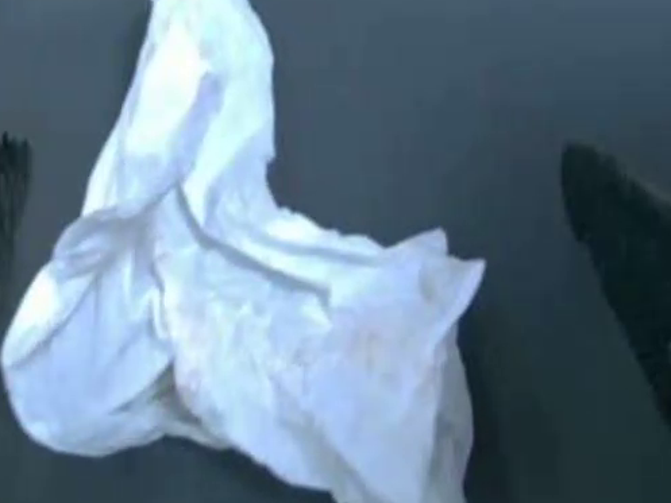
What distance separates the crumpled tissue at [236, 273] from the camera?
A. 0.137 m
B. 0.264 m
A
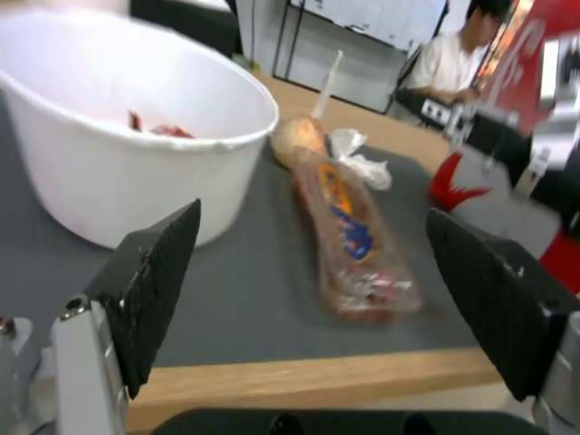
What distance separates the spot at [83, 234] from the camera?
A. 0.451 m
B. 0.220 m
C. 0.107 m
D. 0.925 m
B
